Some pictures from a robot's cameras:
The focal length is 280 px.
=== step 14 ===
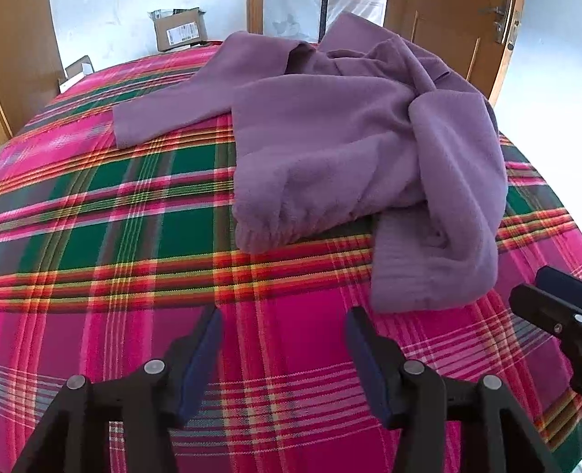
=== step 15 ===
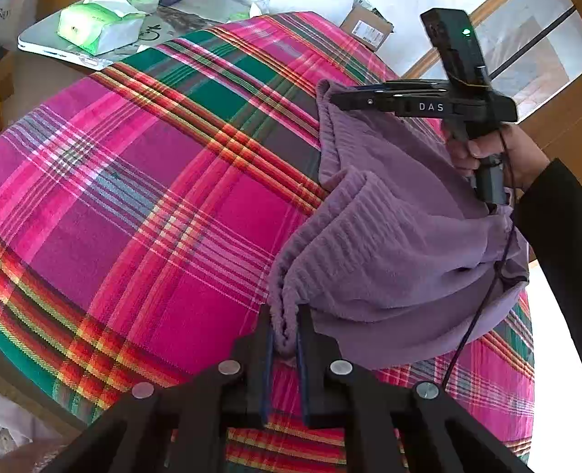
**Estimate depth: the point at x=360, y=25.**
Maybe 92.8 centimeters.

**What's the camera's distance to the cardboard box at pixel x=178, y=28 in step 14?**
Approximately 85.4 centimeters.

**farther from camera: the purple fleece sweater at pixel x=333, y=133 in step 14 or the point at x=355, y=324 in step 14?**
The purple fleece sweater at pixel x=333, y=133 in step 14 lies farther out.

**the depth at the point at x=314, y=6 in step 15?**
The point at x=314, y=6 in step 15 sits about 98.3 centimeters away.

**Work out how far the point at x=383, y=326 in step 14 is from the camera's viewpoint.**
It's roughly 12.8 centimeters from the lens.

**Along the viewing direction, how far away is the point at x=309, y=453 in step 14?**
About 9.0 centimeters from the camera.

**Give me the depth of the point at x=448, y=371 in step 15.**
Looks like 18.5 centimeters.

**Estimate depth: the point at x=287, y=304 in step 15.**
Depth: 12.2 centimeters.

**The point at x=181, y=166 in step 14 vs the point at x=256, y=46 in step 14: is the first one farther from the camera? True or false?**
false

